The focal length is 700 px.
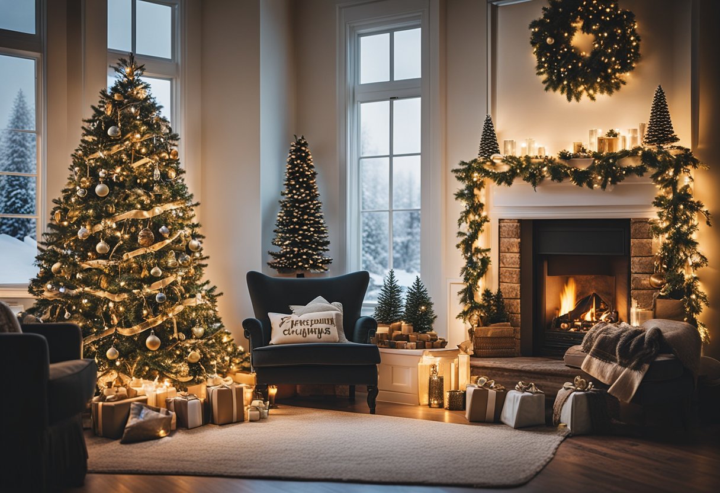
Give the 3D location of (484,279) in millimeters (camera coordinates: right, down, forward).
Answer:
(1045, 282, 5891)

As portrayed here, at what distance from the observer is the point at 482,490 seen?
333 centimetres

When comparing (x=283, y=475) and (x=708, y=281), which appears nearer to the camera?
(x=283, y=475)

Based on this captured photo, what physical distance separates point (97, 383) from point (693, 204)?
443 centimetres

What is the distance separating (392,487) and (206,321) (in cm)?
240

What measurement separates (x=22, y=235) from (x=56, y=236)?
92 centimetres

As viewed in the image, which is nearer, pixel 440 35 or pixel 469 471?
pixel 469 471

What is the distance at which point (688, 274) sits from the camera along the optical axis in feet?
17.1

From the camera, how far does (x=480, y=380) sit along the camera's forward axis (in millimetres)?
4766

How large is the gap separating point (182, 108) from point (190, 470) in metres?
3.74

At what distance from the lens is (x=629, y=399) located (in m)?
4.37

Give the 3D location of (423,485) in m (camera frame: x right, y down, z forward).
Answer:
(0.31, 1.16, 3.39)

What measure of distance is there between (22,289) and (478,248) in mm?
3671

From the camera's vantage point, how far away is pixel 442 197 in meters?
6.07

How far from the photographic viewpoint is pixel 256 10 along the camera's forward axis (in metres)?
6.20

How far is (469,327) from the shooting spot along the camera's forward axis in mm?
5902

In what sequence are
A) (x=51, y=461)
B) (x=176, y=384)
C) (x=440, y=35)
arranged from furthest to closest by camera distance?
(x=440, y=35), (x=176, y=384), (x=51, y=461)

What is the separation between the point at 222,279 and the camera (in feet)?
20.7

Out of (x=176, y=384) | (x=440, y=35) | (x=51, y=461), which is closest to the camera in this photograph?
(x=51, y=461)

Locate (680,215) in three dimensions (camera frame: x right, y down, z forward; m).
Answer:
(2.35, -0.22, 5.12)

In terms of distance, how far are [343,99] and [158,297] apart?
8.80 feet

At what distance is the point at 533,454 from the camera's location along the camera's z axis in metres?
3.86

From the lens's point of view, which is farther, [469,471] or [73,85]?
[73,85]
